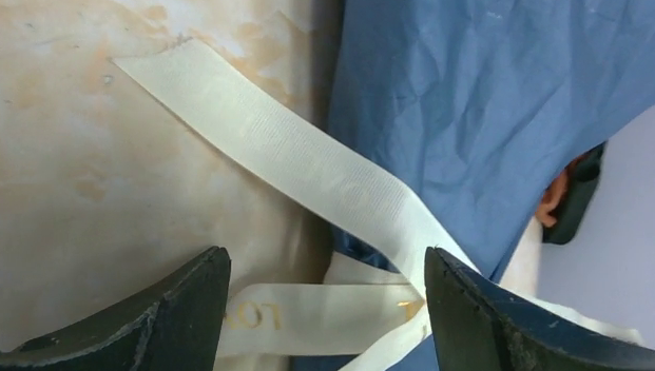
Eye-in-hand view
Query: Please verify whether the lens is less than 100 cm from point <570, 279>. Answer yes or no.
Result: yes
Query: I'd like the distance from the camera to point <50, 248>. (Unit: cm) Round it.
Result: That's 11 cm.
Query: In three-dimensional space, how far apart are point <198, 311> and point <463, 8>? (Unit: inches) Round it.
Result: 5 in
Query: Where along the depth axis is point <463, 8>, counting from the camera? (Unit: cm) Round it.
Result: I'd say 16 cm.
